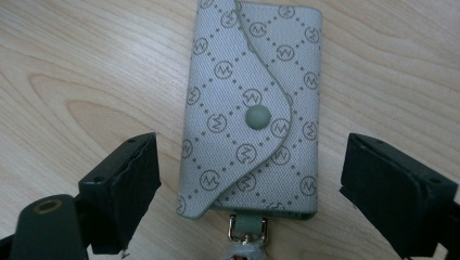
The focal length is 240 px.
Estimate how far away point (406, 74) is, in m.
0.128
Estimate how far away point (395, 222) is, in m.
0.069
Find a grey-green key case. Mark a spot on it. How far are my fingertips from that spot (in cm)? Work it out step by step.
Where the fingertips would meet: pixel (248, 143), depth ≈ 11.2 cm
Grey-green key case: pixel (252, 108), depth ≈ 10.3 cm
Forward = object depth − fingertip depth = 10.3 − 11.2 = -0.9 cm
Right of the fingertips ≈ 0.1 cm
Down from the fingertips ≈ -1.6 cm
Total distance = √(forward² + right² + down²) = √((-0.9)² + 0.1² + (-1.6)²) = 1.8 cm
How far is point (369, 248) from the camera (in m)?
0.116
